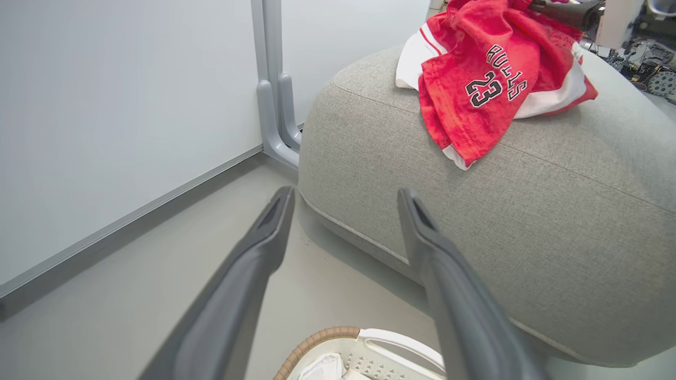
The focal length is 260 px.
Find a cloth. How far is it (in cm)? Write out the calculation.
Location: (491, 57)
Opposite edges: (420, 106), (565, 25)
Size in the image = sqrt((565 - 420)^2 + (106 - 25)^2) = 166 px
Physical size ≈ 19.3 cm
Distance = focal length * physical size / size in the image = 260 * 19.3 / 166 = 30.2 cm
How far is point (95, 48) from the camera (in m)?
0.339
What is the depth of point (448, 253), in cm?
8.2
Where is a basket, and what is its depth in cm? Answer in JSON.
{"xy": [353, 342], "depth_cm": 29.6}
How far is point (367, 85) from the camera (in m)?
0.361
